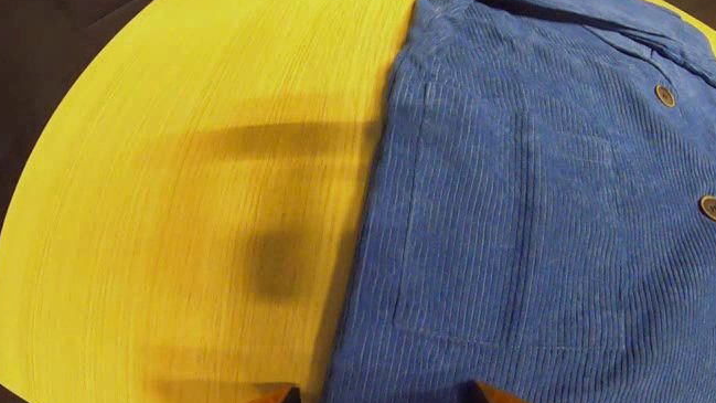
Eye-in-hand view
[request] Can you tell how far the blue jacket at (556, 234) is from the camera in centimeters?
[reply] 15.1 cm.
[request] please estimate depth for the round yellow tabletop at (192, 200)
Measure in centimeters.
[reply] 18.7 cm.
[request] Point (425, 8) — depth in centimeters?
[reply] 24.0 cm.
[request] Along the viewing direction, how far away is point (644, 245) in centimeters?
[reply] 14.3 cm.
[request] Please tell me the depth of point (474, 176) as seen from the camera. Measure in centimeters.
[reply] 16.9 cm.
[request] How far from the camera would you say point (367, 201) is in centimeters?
[reply] 17.0 cm.
[request] Looking at this photo, what's the depth of point (623, 73) in centimeters?
[reply] 19.2 cm.
